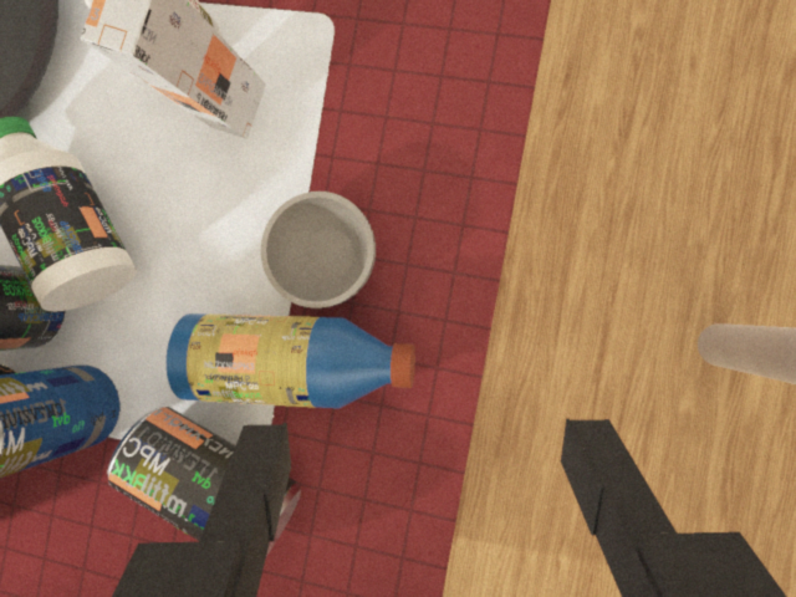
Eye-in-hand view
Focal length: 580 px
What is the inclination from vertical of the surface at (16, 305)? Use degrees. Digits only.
0

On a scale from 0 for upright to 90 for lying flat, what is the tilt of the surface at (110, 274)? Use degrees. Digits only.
0

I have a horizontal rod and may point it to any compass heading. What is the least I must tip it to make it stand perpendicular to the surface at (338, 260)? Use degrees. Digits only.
90

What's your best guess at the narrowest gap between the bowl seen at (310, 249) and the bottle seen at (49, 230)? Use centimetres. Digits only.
10.4

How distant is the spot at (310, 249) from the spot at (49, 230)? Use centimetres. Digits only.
18.1

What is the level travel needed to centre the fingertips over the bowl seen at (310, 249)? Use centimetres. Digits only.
12.8

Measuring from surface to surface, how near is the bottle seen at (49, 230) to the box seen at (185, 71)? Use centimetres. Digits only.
9.7

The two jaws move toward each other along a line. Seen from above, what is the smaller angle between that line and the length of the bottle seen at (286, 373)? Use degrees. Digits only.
2

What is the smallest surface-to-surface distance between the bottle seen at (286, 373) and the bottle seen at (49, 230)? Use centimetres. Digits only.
6.1

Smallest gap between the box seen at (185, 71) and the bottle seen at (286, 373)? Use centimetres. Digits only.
13.7

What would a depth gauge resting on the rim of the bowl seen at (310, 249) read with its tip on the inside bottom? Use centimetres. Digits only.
3.4

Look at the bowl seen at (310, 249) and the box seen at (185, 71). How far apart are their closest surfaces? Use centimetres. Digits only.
7.2

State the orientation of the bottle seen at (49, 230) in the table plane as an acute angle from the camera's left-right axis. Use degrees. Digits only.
60

